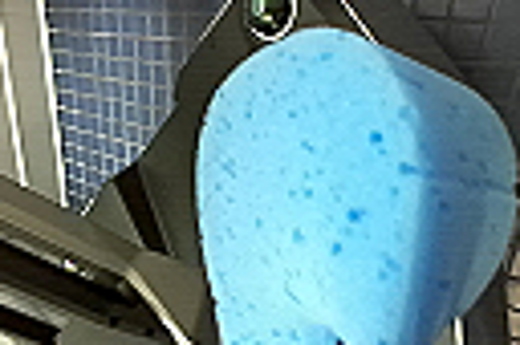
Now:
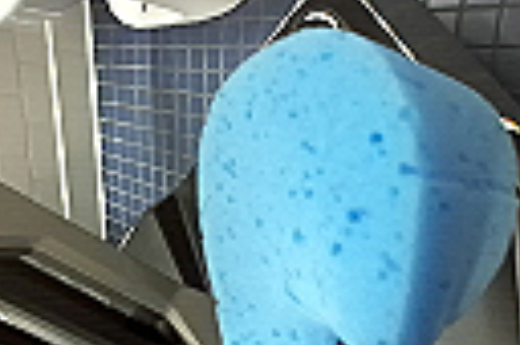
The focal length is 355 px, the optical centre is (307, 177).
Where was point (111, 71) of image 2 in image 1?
[65, 36]
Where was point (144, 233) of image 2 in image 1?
[104, 200]
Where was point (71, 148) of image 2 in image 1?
[23, 118]
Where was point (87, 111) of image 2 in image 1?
[41, 80]
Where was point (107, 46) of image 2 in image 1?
[60, 10]
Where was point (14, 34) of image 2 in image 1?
out of view
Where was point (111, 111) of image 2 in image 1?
[67, 80]
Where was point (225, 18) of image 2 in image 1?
out of view
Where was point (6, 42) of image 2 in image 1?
out of view
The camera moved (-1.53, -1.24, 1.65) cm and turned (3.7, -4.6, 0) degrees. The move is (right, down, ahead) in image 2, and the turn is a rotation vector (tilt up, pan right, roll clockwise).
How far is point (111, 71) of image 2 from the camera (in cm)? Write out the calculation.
Same point in image 1: (65, 36)
Lens distortion: small
With the camera's turn undone = (65, 36) rotated by (-3.7, 4.6, 0) degrees = (109, 68)
Parallax in y = 68 − 71 = -3 px, too small to triangulate
Estimated depth ≈ 102.3 cm
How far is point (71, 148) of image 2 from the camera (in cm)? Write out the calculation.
Same point in image 1: (23, 118)
Lens distortion: small
With the camera's turn undone = (23, 118) rotated by (-3.7, 4.6, 0) degrees = (69, 144)
Parallax in y = 144 − 148 = -4 px, too small to triangulate
Estimated depth ≈ 104.1 cm
